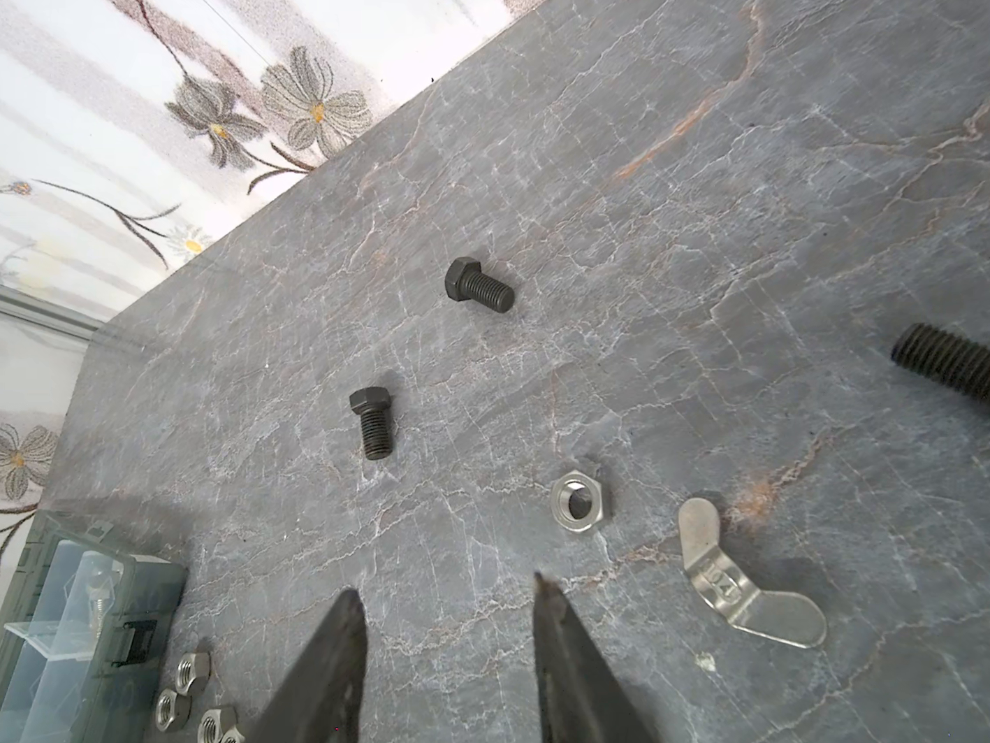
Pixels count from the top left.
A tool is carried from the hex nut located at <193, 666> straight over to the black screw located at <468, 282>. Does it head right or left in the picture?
Right.

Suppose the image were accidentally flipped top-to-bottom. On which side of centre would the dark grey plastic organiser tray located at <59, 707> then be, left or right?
Left.

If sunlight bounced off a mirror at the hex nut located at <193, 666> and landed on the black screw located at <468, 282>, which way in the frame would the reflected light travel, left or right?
Right.

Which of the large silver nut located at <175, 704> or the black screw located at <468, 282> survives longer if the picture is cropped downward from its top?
The large silver nut.

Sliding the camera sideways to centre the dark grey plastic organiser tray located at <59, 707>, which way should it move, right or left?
Left.

